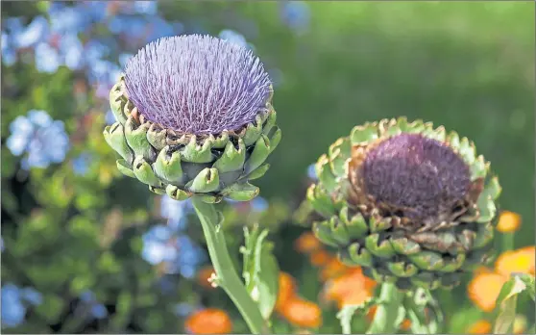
- the orange flower at [350, 288] real-world length: 49 millimetres
- measured depth of the purple thistle bloom at [198, 85]: 687 millimetres
- far object the globe artichoke flower at [405, 202] vs the orange flower at [350, 288]: the orange flower
- depth to the green leaf at [260, 270]: 798 millimetres
